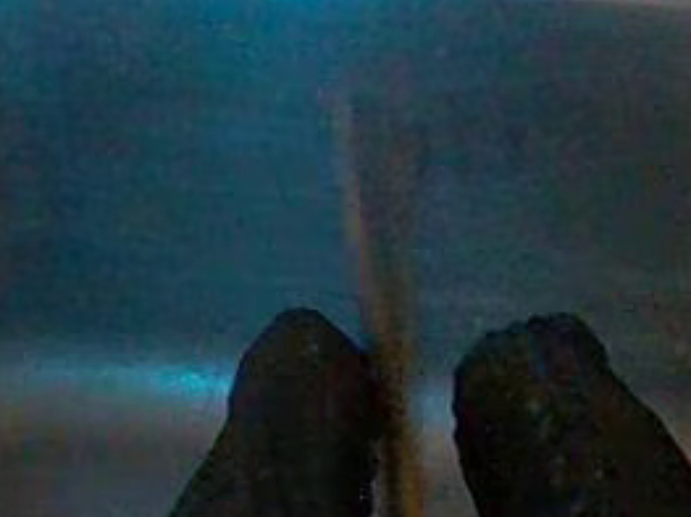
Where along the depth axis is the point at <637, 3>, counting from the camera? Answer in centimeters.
About 31.7 cm
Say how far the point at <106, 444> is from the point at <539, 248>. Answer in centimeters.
About 17.4 cm
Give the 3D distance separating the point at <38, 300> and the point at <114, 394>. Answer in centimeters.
About 4.5 cm
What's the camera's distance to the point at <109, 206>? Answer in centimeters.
About 37.0 cm
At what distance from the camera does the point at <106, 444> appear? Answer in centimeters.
About 38.7 cm
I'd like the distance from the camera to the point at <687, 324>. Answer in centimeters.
About 35.7 cm
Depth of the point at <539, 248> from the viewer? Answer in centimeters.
About 35.5 cm
